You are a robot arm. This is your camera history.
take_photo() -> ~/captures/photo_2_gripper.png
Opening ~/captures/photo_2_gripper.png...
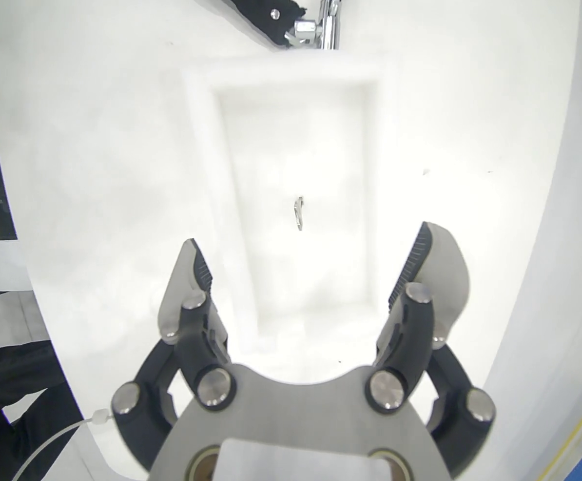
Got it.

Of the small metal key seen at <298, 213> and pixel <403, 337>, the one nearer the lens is pixel <403, 337>.
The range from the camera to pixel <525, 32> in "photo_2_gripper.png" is 19.2 cm.
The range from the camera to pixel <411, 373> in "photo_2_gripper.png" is 6.4 cm.
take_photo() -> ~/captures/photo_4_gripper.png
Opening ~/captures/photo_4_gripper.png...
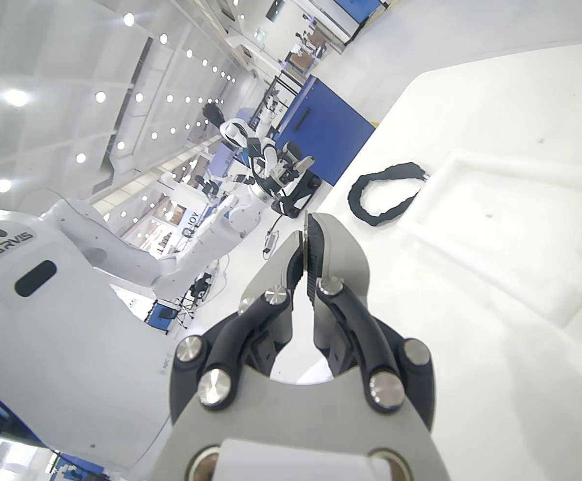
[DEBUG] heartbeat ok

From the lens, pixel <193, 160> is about 579.6 cm away.
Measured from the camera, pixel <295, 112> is 125.4 cm away.
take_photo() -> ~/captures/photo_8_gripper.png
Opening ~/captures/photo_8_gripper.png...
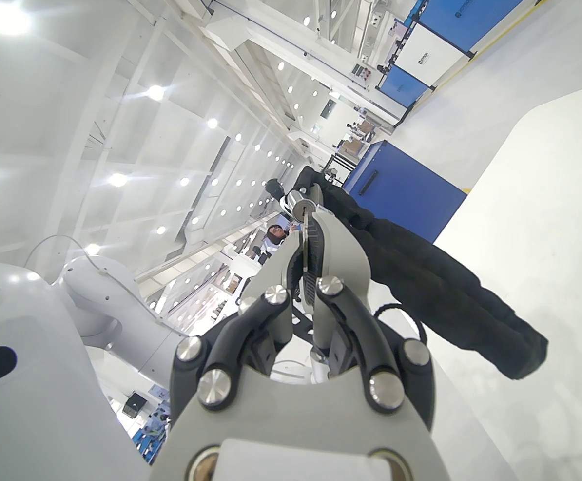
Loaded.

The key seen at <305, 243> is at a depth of 11.6 cm.
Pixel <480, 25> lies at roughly 276.6 cm from the camera.
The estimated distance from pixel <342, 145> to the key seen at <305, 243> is 633.1 cm.
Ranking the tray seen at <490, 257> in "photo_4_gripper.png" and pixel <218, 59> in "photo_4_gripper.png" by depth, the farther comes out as pixel <218, 59> in "photo_4_gripper.png".
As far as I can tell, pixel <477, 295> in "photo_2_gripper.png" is 28.5 cm from the camera.
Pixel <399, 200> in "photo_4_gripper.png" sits 50.0 cm from the camera.
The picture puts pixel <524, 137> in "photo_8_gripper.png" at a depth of 49.4 cm.
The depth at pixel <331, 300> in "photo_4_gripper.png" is 8.3 cm.
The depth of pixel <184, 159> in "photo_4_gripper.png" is 573.5 cm.
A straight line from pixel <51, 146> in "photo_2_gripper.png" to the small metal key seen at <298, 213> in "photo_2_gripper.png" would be 23.0 cm long.
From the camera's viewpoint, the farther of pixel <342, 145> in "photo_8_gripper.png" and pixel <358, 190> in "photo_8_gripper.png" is pixel <342, 145> in "photo_8_gripper.png".
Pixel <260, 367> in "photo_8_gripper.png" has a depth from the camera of 8.1 cm.
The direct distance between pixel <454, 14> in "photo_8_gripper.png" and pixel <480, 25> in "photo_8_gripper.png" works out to 38.6 cm.
